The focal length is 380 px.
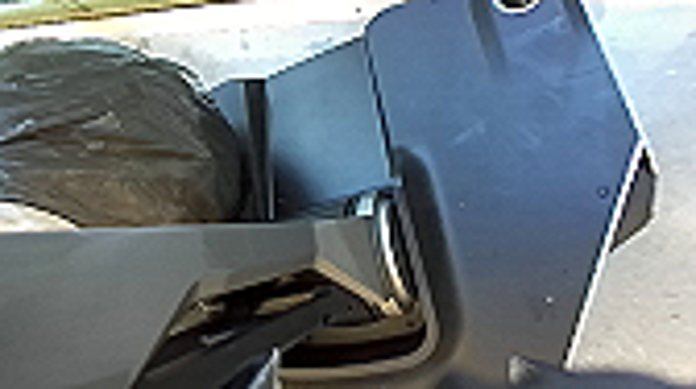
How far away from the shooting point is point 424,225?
0.38m

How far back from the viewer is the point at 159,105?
333mm

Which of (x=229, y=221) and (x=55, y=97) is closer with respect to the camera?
(x=55, y=97)

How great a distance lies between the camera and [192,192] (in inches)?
13.47

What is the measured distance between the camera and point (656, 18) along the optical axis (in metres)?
0.56

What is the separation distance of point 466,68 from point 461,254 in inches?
7.95

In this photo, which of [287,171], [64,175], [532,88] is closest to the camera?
[64,175]

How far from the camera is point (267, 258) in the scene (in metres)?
0.20

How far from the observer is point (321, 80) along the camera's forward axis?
53.0cm

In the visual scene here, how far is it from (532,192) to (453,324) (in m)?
0.15

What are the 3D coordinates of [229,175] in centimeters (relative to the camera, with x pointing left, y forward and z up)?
(11.6, 37.3, 1.9)

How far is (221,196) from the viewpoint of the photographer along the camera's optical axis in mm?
369

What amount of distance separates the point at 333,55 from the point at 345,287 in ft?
1.19

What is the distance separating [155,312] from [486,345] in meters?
0.30

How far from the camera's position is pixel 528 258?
1.146 feet

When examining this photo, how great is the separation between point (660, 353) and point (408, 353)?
44.4 cm

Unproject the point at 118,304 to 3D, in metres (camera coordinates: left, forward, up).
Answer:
(0.083, 0.135, -0.040)

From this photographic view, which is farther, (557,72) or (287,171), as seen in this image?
(287,171)

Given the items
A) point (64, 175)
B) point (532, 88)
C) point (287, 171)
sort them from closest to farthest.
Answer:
point (64, 175) → point (532, 88) → point (287, 171)

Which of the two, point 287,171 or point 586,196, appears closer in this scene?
point 586,196

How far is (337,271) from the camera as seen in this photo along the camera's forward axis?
26.7 cm

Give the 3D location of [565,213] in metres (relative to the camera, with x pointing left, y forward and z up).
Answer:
(-0.201, 0.344, -0.017)

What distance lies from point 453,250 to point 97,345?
30.8cm
